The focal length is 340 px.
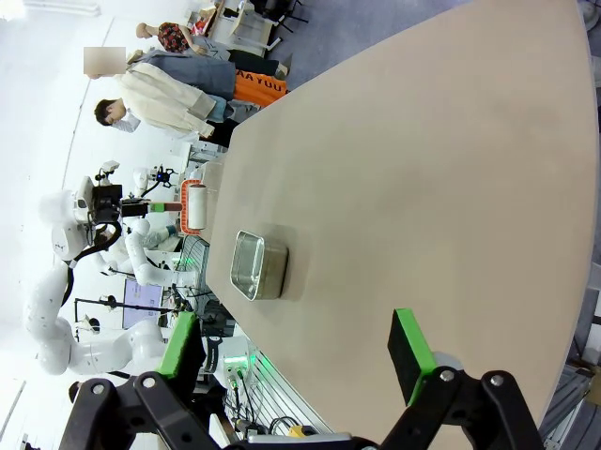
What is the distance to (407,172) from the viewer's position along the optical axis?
0.40 meters

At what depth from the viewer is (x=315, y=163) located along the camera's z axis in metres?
0.61

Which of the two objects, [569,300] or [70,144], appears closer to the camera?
[569,300]

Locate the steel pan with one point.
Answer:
[258,265]

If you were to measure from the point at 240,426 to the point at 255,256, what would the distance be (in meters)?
0.68

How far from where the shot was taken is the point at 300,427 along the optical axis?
2.347ft

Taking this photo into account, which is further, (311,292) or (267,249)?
(267,249)

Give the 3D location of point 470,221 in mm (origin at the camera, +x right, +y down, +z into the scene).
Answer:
(167, -10, 311)

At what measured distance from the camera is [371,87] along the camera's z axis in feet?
1.62

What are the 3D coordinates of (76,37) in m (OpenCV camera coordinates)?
(-3.582, -3.078, 3.903)

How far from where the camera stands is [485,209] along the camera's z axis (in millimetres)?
296

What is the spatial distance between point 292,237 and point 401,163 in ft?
0.96

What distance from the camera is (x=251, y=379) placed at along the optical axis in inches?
41.47

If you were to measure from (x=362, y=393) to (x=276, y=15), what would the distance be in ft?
13.21

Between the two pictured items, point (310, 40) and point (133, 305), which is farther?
point (310, 40)

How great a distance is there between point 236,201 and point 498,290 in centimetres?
86.1

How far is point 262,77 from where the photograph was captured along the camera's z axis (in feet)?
6.61

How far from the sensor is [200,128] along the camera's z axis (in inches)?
70.56

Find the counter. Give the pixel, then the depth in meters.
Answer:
(423, 187), 0.376 meters
